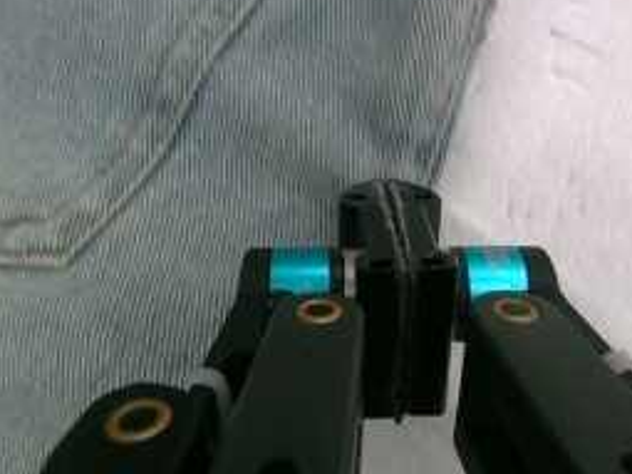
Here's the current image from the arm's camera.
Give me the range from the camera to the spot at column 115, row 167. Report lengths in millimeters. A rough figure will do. 127
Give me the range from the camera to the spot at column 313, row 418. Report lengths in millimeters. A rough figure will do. 54
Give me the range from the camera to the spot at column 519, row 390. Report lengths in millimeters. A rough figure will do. 57
